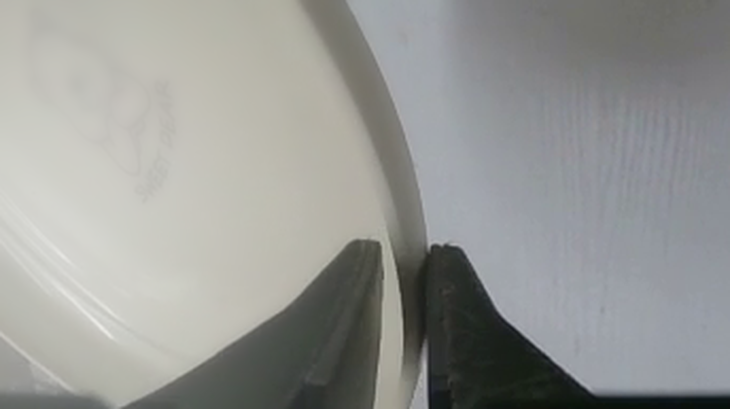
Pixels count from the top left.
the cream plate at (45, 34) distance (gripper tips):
105 mm
